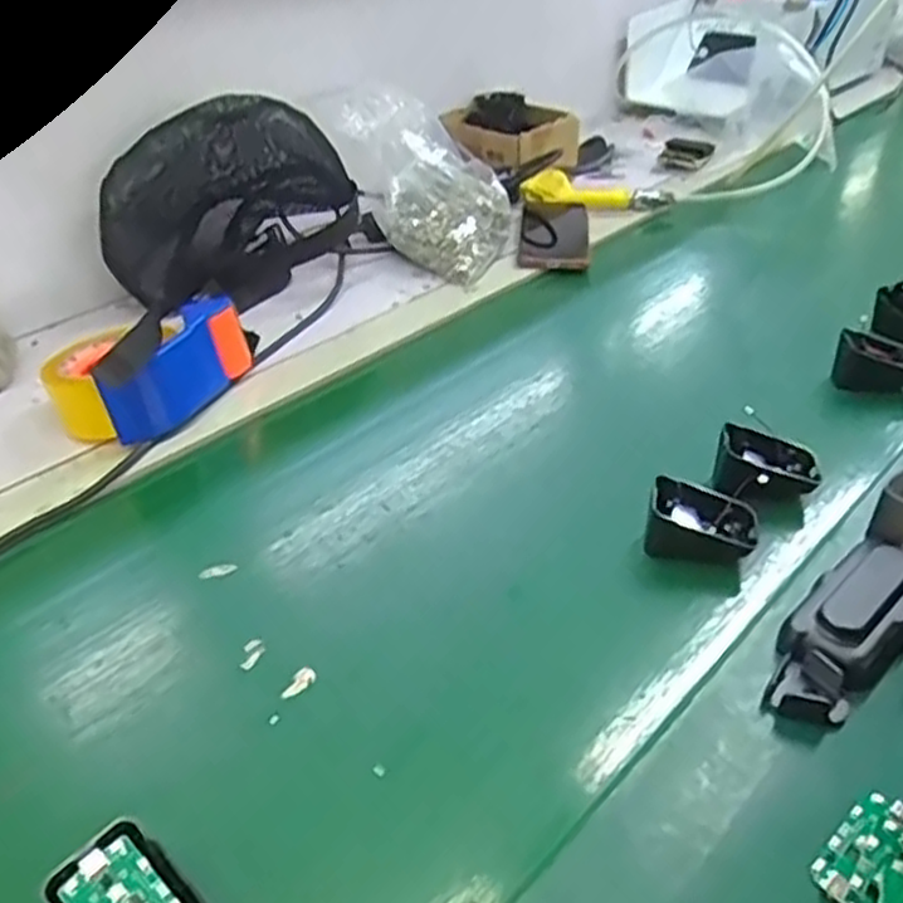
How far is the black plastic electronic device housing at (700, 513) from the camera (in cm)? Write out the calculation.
Edge pixels: (646, 522), (757, 521)
Physical size: about 7.1 cm
Size in the image = sqrt((757 - 646)^2 + (522 - 521)^2) = 111 px
Focal length: about 850 px
Depth = focal length * physical size / size in the image = 850 * 7.1 / 111 = 54.4 cm
